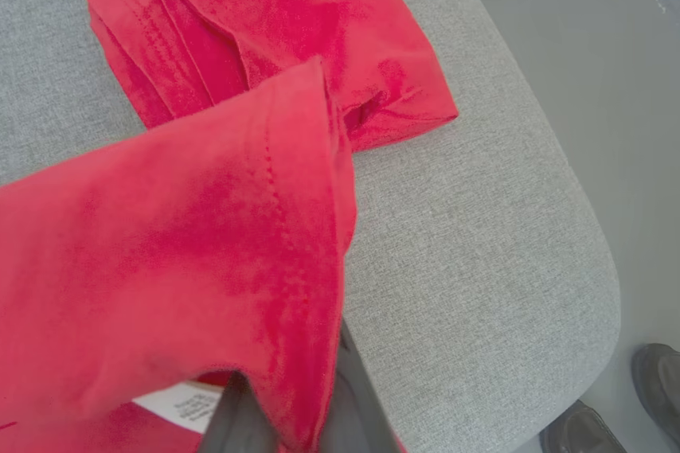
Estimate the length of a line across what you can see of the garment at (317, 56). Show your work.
True size ≈ 16.0 cm
Endpoints: (107, 56), (435, 56)
Size in pixels = 435 - 107 = 328 px
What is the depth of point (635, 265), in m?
0.664
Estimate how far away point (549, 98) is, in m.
0.708
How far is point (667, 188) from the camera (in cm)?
69.6
